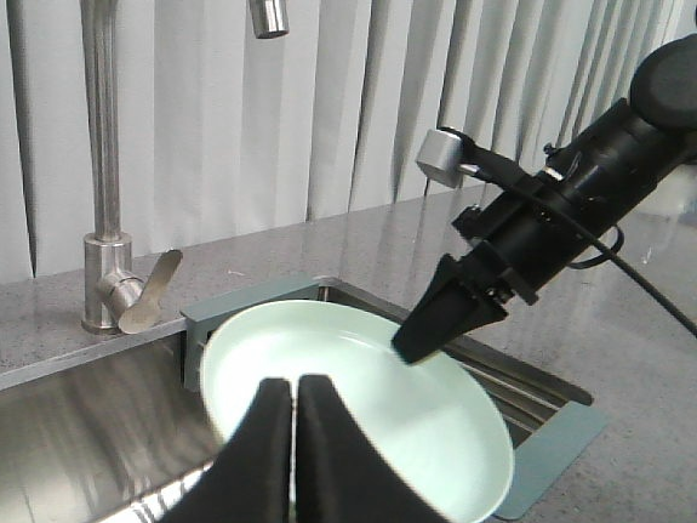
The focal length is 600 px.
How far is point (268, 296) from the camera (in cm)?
68.7
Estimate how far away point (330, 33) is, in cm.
88.6
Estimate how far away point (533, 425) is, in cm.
55.7
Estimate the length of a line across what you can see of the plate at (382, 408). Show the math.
True size: about 18.5 cm
Edge pixels: (207, 343), (514, 457)
Size in pixels = sqrt((514 - 207)^2 + (457 - 343)^2) = 327 px
